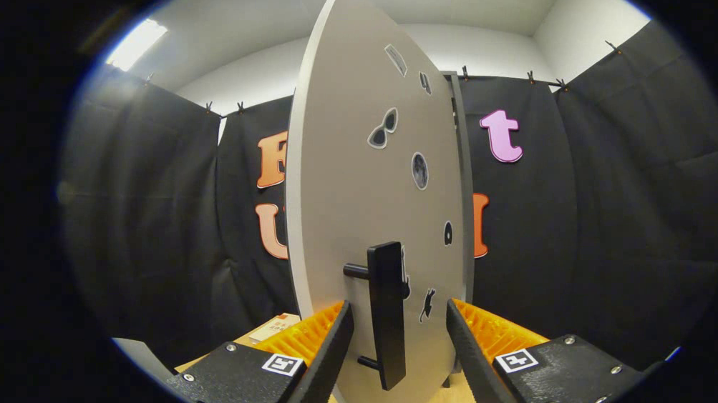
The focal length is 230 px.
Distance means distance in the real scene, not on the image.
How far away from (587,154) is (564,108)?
0.300 meters

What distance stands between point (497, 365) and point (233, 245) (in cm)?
123.3

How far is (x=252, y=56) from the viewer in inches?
55.25

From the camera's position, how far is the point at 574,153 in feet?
2.251

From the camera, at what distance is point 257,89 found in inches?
50.26

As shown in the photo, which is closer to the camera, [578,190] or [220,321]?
[578,190]

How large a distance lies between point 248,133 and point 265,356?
124.7cm

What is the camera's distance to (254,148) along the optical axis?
1.062m

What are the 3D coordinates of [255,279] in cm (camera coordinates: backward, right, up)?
(-101.9, -52.6, -42.4)

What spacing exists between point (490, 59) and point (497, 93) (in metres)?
0.534

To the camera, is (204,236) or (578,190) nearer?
(578,190)

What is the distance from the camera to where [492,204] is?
0.791m

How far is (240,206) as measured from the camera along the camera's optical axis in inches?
41.75

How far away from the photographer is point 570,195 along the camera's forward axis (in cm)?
67.5

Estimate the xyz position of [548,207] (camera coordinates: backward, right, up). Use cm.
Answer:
(-71.1, 74.6, -2.4)

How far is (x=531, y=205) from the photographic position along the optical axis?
73.9cm
